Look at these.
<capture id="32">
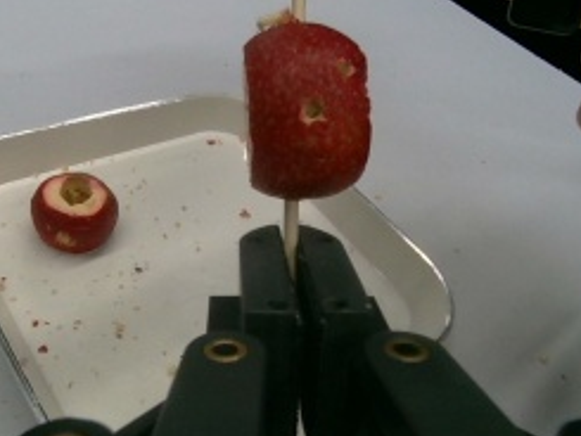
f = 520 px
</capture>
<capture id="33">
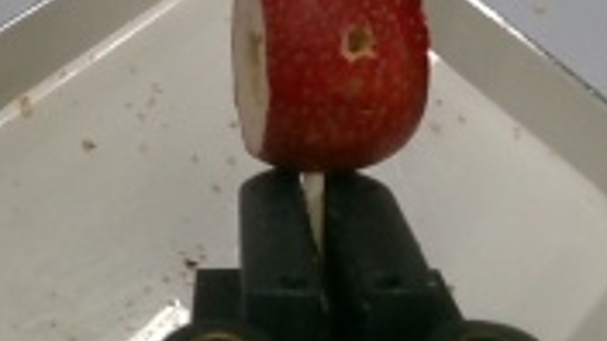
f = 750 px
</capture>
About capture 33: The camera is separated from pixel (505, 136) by twenty centimetres.
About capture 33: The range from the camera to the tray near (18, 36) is seventeen centimetres.
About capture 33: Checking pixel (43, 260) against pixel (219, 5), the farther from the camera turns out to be pixel (219, 5).
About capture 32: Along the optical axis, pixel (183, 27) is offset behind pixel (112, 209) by fourteen centimetres.
